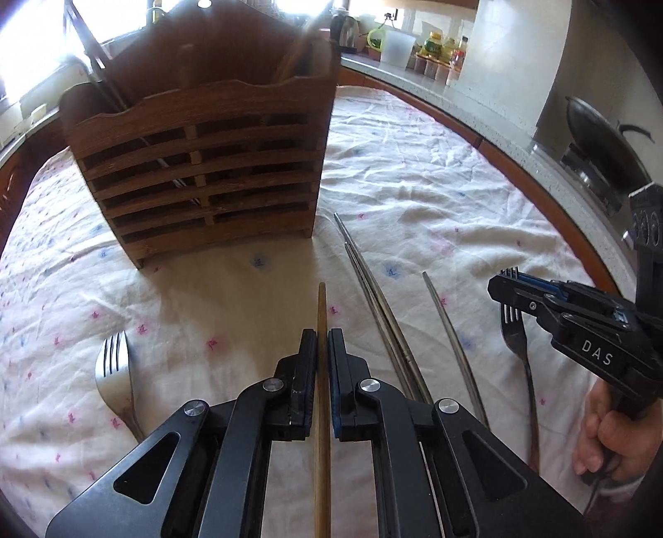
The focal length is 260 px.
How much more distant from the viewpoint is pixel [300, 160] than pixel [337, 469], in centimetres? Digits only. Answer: 3.6
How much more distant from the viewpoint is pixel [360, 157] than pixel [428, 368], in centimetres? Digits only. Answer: 13.7
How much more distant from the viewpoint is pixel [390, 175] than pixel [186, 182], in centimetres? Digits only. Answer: 13.3
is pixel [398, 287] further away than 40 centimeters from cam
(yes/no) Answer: no
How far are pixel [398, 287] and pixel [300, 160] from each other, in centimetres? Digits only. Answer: 10.6
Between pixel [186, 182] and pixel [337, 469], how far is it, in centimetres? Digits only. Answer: 17.5
